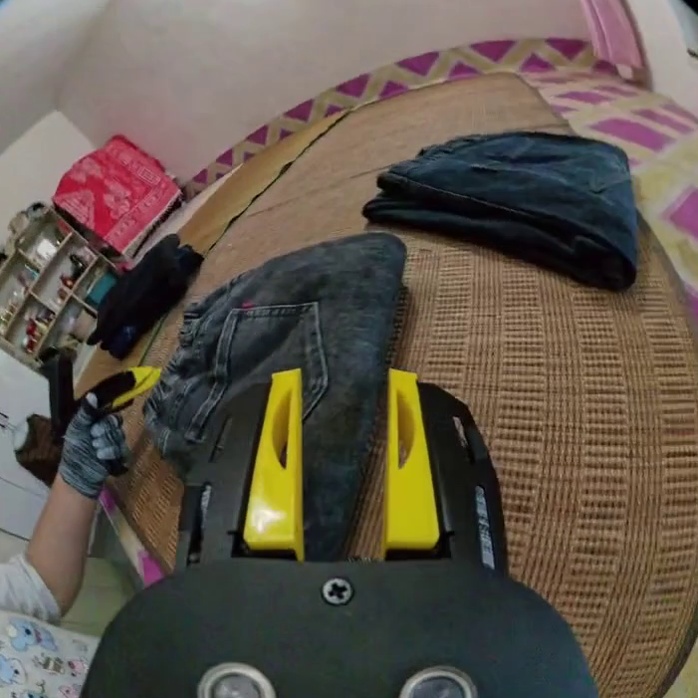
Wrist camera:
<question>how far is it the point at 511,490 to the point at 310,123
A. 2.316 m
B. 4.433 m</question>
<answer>A</answer>
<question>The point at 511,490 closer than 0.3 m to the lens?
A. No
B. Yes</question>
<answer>B</answer>
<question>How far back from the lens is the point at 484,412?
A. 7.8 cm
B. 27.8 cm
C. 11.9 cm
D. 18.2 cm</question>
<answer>D</answer>
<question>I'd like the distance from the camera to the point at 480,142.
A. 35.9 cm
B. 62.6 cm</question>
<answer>A</answer>
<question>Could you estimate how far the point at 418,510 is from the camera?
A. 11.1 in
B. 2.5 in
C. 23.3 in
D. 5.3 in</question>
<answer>B</answer>
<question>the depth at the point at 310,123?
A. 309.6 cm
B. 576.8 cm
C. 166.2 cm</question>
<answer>C</answer>
